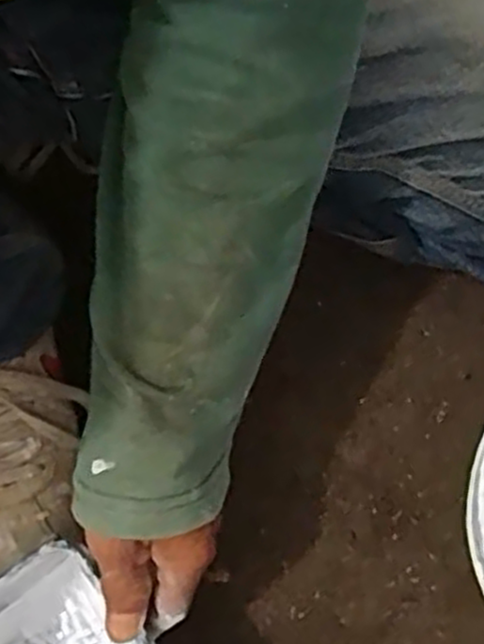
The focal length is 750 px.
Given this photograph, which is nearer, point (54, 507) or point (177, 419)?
point (177, 419)

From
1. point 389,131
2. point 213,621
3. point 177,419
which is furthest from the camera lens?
point 213,621

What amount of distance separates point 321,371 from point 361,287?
6.7cm

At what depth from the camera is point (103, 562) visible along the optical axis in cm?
37.9

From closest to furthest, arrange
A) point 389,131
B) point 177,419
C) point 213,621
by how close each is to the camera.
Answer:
point 177,419
point 389,131
point 213,621

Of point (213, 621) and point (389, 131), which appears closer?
point (389, 131)

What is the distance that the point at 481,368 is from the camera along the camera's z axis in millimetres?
493

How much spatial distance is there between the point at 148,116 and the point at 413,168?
15.4 cm

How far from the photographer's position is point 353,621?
0.470 metres

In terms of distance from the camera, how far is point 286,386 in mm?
524

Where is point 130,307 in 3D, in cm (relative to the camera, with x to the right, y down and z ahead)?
(-4.8, -0.7, 35.6)

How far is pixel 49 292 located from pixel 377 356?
0.217m

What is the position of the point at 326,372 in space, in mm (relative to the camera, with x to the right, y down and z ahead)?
(62, 35, 523)

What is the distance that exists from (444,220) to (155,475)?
0.209m

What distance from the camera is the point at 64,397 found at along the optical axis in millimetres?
506

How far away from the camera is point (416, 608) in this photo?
462 mm

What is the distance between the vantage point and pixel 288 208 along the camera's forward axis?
0.354m

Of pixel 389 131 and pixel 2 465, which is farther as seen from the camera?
pixel 2 465

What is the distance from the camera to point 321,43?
0.992 feet

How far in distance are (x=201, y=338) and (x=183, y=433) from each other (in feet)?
0.155

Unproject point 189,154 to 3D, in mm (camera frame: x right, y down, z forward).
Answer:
(-20, -71, 324)

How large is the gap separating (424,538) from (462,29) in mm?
312

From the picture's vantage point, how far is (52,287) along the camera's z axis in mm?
492
